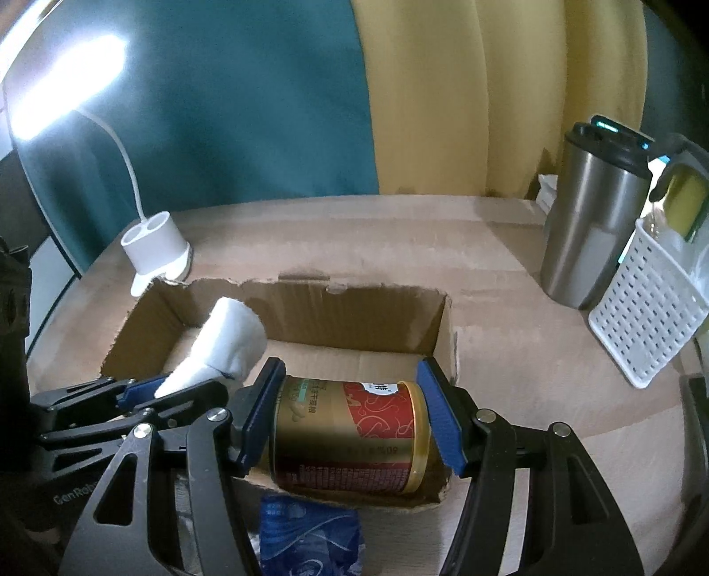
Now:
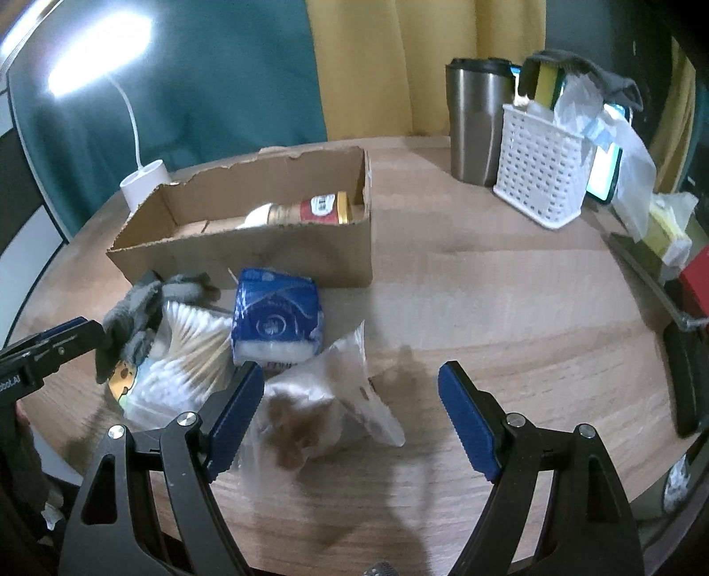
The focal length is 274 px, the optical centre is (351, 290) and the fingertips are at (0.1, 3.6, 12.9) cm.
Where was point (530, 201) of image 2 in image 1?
[629, 354]
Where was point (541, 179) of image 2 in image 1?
[652, 338]
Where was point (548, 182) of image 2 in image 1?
[658, 344]
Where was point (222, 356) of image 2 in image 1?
out of view
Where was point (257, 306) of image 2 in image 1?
[287, 553]
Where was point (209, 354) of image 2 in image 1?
out of view
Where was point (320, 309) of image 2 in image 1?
[361, 541]
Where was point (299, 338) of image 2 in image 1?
[337, 573]
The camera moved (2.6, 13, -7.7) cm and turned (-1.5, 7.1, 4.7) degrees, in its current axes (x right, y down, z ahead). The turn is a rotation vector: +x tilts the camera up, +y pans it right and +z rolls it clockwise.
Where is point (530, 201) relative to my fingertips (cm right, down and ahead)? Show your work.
In image 1: (629, 354)
Lens distortion: too large to triangulate
Depth by eye ≈ 24.4 cm
Right of the camera ≈ 19.7 cm
Down from the camera ≈ -9.9 cm
From the fingertips = (right, down, depth) - fingertips = (19.7, -9.9, 24.4) - (0.1, 3.6, 12.9) = (19.6, -13.5, 11.5) cm
Between the fingers? no
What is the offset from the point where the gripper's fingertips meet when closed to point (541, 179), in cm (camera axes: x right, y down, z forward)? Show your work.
In image 1: (652, 338)
Lens distortion: too large to triangulate
Depth by eye ≈ 21.5 cm
Right of the camera ≈ 19.6 cm
Down from the camera ≈ -11.5 cm
From the fingertips = (right, down, depth) - fingertips = (19.6, -11.5, 21.5) - (0.1, 3.6, 12.9) = (19.5, -15.1, 8.6) cm
Between the fingers? no
